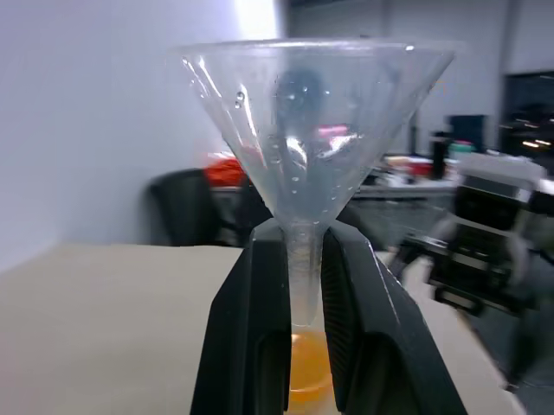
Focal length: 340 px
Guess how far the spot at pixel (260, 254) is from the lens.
Around 7.6cm.
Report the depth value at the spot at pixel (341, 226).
Around 9.0cm.
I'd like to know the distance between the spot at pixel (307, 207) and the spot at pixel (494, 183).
Around 19.7cm.
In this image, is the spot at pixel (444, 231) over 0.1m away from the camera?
Yep.
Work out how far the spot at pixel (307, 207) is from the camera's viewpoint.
Around 8.5cm.
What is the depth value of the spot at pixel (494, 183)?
Around 22.4cm.
